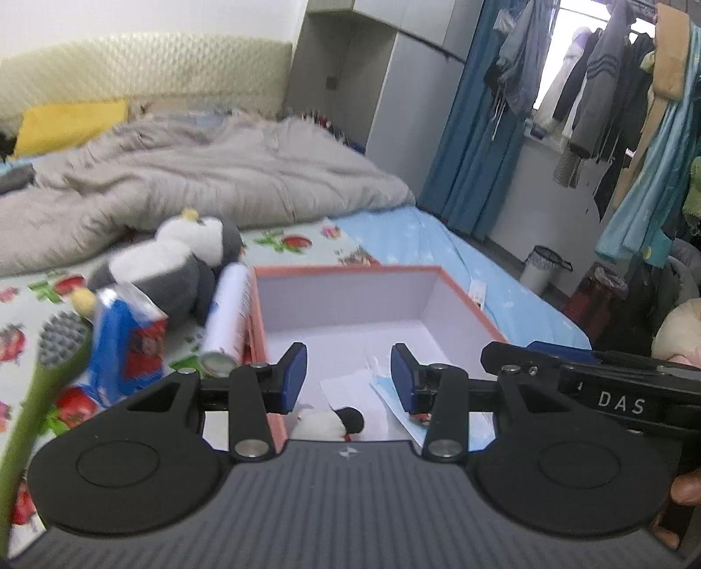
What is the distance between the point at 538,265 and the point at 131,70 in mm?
2678

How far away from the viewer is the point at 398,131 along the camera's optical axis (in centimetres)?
202.0

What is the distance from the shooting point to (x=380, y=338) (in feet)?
1.740

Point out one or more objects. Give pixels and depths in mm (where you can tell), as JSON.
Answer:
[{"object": "open box", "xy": [351, 298], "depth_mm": 507}, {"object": "white spray can", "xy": [228, 320], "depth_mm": 425}, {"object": "blue packet", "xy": [127, 346], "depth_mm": 300}, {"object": "blue face mask", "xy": [384, 392], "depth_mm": 429}, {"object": "green-handled brush", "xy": [57, 346]}, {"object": "grey duvet", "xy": [219, 175], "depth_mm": 703}]

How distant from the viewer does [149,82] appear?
1.290 meters

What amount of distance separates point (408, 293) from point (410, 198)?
66.8 cm

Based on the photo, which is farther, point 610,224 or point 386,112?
point 386,112

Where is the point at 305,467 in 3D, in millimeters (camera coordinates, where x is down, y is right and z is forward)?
(36, -8, 53)

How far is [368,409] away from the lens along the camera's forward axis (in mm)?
408

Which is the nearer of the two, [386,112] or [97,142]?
[97,142]

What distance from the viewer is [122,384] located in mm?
294

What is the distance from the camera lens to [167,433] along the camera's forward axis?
0.187 feet

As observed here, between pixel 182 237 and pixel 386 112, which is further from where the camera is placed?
pixel 386 112

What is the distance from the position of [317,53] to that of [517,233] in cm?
189.4

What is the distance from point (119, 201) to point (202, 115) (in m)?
0.620

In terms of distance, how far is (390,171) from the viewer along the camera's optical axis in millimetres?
2215

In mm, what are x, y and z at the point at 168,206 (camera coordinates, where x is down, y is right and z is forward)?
(-140, -364, 581)

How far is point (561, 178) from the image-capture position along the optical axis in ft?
4.392
